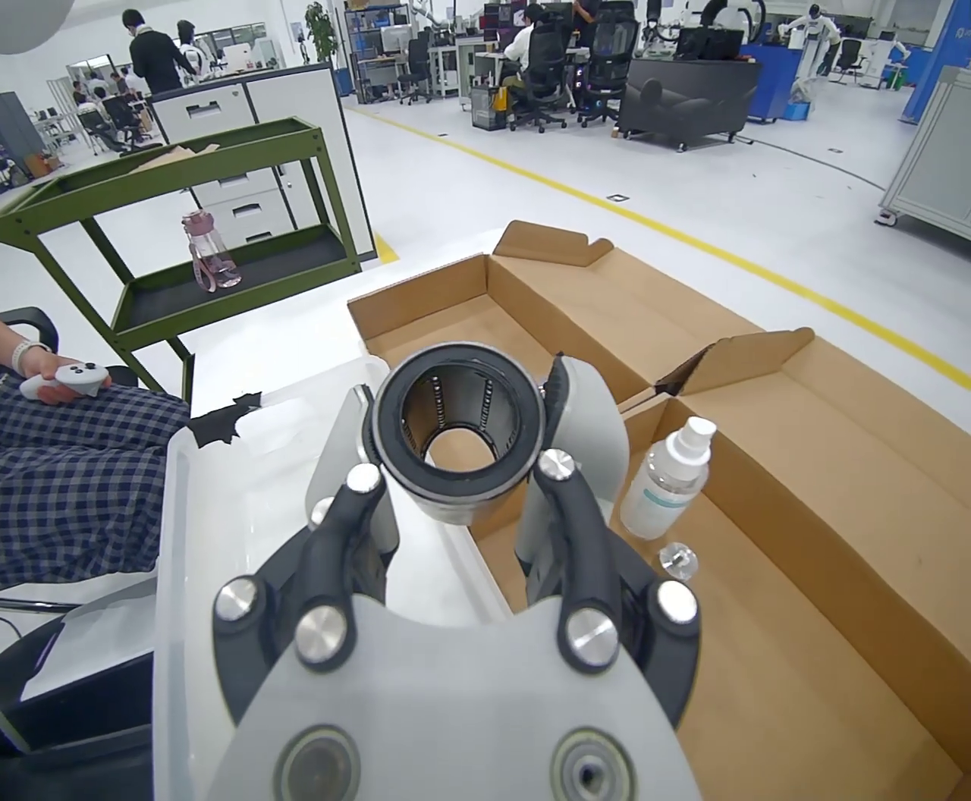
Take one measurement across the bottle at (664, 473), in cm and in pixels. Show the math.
Physical size ≈ 4.1 cm
Opposite edges: (643, 462), (699, 493)
Size in the image = √((699 - 643)² + (493 - 462)²) = 64 px
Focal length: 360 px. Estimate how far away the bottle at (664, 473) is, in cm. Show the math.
Distance = focal length × physical size / size in the image = 360 × 4.1 / 64 = 23.1 cm
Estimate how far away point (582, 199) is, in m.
2.407
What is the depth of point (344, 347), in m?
0.527
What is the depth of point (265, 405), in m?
0.330
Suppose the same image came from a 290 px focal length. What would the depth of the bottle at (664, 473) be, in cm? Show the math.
Distance = focal length × physical size / size in the image = 290 × 4.1 / 64 = 18.6 cm
